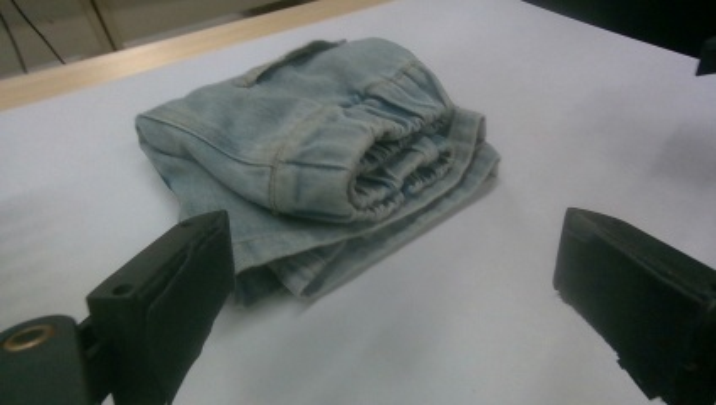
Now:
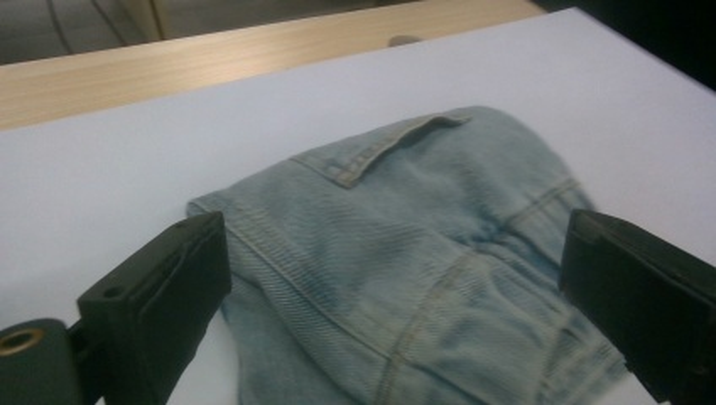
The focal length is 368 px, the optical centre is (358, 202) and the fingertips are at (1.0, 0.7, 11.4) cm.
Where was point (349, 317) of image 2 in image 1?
[248, 154]
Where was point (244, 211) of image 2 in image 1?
[173, 110]
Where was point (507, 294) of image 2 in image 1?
[352, 117]
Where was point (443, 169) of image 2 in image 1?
[321, 71]
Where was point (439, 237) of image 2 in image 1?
[309, 100]
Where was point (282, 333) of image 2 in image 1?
[207, 178]
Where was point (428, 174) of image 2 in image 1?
[310, 76]
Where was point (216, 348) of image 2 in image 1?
[160, 200]
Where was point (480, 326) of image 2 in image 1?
[327, 130]
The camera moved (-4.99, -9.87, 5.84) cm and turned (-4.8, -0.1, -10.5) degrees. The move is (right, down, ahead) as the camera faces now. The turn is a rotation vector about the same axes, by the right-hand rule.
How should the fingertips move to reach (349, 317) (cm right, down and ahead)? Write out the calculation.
In image 1: (248, 154)
Lens distortion: small
With the camera's turn undone = (248, 154) rotated by (4.8, 0.1, 10.5) degrees = (260, 103)
Disparity in y = 103 - 317 = -214 px
Pixels from centre = 103 - 202 = -99 px
Depth = (focal length * move down - pixels from centre * move ahead) / disparity = (368 * (-9.87) - (-99) * 5.84) / (-214) = (-3632.16 - (-578.16)) / (-214) = -3054 / (-214) = 14.3 cm
Right of the camera = (x - centre x) * depth / focal length = (349 - 358) * 14.3 / 368 = -0.3 cm
Down from the camera = (y - centre y) * depth / focal length = (317 - 202) * 14.3 / 368 = 4.5 cm
Offset = (right, down, depth) - fingertips = (-0.3, 4.5, 14.3) - (1.0, 0.7, 11.4) = (-1.3, 3.8, 2.9) cm
Would the fingertips close on that exact spot? no
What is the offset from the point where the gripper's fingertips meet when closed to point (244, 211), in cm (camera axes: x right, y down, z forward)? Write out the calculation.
In image 1: (173, 110)
Lens distortion: small
With the camera's turn undone = (173, 110) rotated by (4.8, 0.1, 10.5) degrees = (192, 43)
Disparity in y = 43 - 211 = -168 px
Pixels from centre = 43 - 202 = -159 px
Depth = (focal length * move down - pixels from centre * move ahead) / disparity = (368 * (-9.87) - (-159) * 5.84) / (-168) = (-3632.16 - (-928.56)) / (-168) = -2703.6 / (-168) = 16.1 cm
Right of the camera = (x - centre x) * depth / focal length = (244 - 358) * 16.1 / 368 = -5.0 cm
Down from the camera = (y - centre y) * depth / focal length = (211 - 202) * 16.1 / 368 = 0.4 cm
Offset = (right, down, depth) - fingertips = (-5.0, 0.4, 16.1) - (1.0, 0.7, 11.4) = (-6.0, -0.3, 4.7) cm
Would the fingertips close on that exact spot? no
